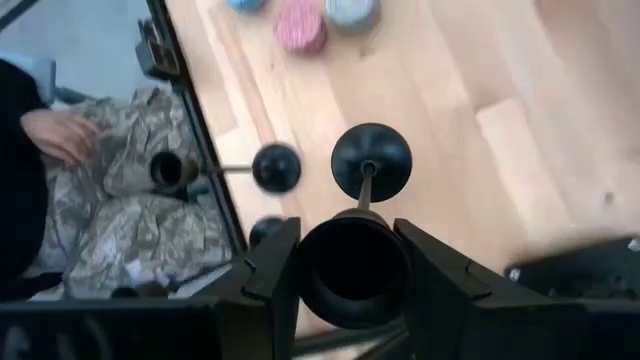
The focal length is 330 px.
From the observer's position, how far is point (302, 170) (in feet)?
1.397

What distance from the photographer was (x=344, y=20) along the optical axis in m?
0.368

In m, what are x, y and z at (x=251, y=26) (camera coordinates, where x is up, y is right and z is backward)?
(0.208, -0.093, -0.445)

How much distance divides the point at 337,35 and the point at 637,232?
38.4cm

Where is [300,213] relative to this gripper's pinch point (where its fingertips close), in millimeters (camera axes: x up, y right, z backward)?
(-28, -35, -318)

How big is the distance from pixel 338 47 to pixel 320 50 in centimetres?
2.4

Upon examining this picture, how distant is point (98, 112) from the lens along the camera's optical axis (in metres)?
0.649

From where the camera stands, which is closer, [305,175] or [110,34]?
[305,175]

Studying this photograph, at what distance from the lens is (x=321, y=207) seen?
1.373ft

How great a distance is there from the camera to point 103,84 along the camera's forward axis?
5.202ft

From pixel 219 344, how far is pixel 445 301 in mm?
50

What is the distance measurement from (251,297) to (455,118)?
0.363 meters

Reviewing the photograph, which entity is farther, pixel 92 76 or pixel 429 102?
pixel 92 76

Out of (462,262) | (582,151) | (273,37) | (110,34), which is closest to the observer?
(462,262)

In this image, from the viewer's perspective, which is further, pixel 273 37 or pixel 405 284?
pixel 273 37

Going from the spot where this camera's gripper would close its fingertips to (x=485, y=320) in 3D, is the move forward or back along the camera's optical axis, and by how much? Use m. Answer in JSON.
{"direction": "back", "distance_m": 0.054}

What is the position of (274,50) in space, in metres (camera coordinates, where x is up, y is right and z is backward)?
(0.171, -0.059, -0.435)

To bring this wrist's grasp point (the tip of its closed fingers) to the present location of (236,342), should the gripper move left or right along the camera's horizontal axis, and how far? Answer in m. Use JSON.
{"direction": "left", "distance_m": 0.022}

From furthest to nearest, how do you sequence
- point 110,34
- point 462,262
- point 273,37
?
point 110,34, point 273,37, point 462,262

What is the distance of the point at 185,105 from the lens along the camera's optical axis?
47.7 centimetres

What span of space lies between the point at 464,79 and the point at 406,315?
34.3 centimetres

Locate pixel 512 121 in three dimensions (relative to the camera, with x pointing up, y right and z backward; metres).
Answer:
(0.061, 0.211, -0.351)

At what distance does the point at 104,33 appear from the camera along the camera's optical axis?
5.178 feet

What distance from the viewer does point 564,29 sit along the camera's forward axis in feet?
1.097

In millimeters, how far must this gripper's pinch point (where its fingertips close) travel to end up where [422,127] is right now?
302

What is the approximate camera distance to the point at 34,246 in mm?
596

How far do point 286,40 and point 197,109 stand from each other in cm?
17.5
